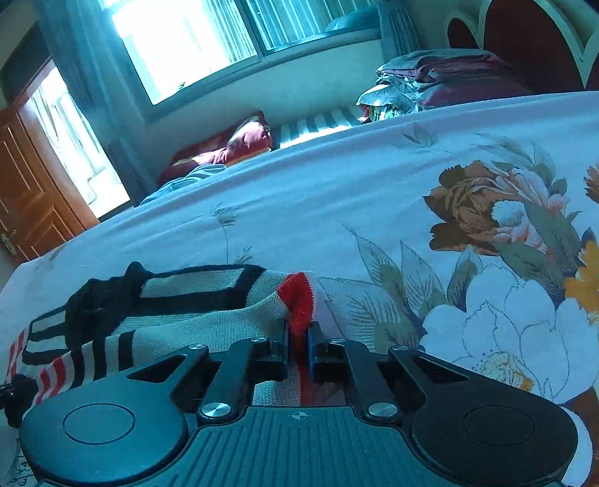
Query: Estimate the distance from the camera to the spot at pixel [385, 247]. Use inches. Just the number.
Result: 7.6
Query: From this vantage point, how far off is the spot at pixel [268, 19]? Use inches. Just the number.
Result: 54.0
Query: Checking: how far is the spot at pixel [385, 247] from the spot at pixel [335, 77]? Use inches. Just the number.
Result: 66.1
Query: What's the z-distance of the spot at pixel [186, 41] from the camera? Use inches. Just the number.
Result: 57.0
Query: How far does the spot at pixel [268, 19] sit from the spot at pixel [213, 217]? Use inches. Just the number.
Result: 68.9
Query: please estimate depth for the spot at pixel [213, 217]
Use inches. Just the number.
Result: 12.3
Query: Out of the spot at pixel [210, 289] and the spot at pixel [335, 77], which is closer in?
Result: spot at pixel [210, 289]
